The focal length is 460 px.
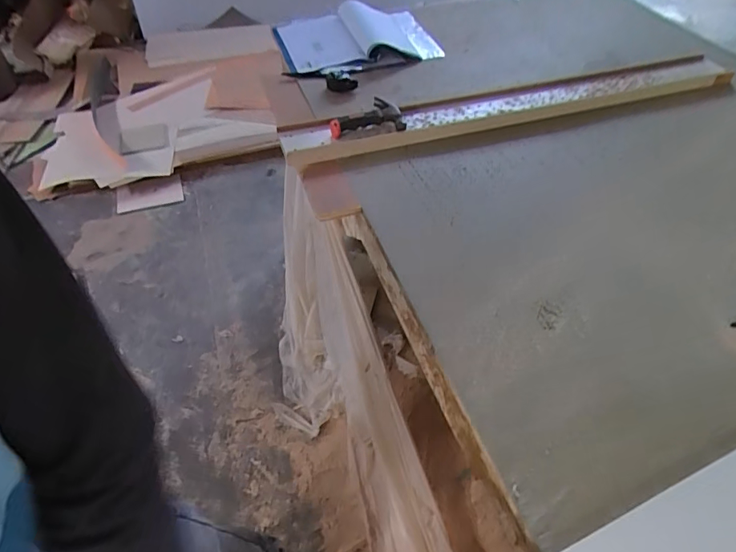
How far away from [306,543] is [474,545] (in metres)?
0.427

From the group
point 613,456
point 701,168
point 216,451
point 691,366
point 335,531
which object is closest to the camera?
point 613,456

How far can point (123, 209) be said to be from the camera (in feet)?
6.625

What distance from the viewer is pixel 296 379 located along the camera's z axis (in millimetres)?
1473

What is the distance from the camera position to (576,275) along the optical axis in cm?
71.4

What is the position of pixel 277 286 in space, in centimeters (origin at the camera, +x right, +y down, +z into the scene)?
(-32.2, 3.9, 165.5)

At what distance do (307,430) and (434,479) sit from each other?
1.334 ft

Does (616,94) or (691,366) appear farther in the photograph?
(616,94)

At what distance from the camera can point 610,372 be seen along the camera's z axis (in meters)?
0.611

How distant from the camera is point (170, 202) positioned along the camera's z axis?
2.022m

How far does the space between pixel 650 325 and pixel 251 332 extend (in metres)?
1.296

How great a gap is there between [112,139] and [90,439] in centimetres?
218.2

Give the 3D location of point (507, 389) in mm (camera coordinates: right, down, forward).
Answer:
(183, 149, 608)

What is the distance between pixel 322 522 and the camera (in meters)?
1.213

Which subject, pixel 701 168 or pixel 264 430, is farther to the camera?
pixel 264 430

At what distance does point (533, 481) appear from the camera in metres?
0.540

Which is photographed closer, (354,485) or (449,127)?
(449,127)

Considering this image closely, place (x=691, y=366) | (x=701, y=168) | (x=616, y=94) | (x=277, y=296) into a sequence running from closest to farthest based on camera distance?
(x=691, y=366)
(x=701, y=168)
(x=616, y=94)
(x=277, y=296)

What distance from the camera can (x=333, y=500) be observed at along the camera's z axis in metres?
1.259

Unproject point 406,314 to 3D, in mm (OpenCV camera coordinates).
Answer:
(66, 68, 806)

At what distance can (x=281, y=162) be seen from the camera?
6.586 feet

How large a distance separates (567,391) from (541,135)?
1.969ft

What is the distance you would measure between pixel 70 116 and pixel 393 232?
7.079 ft
